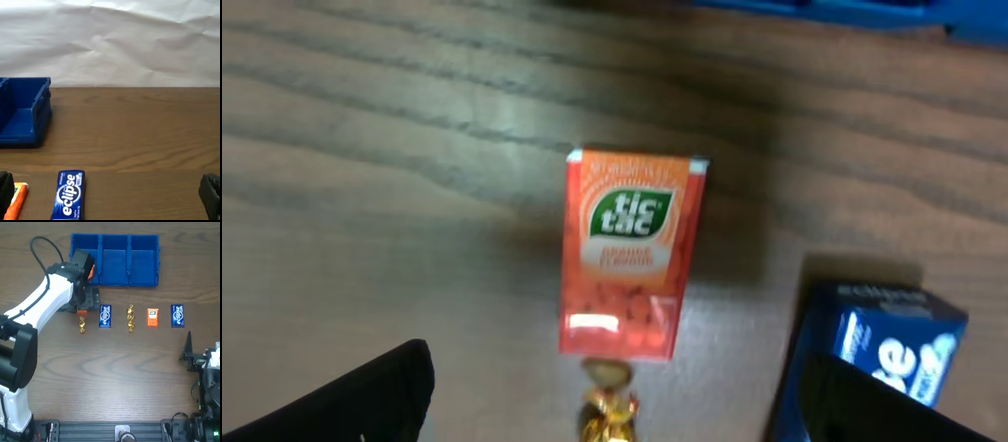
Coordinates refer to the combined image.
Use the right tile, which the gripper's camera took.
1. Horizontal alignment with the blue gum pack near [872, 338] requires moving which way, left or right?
right
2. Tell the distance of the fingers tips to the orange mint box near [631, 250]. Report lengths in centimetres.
3.5
